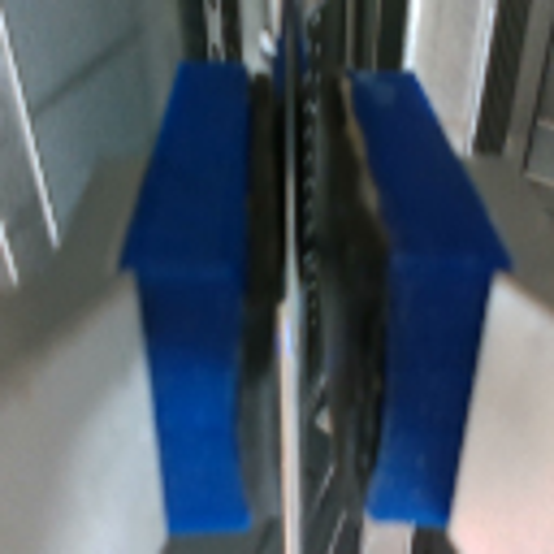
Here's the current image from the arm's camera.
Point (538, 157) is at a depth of 0.27 meters.
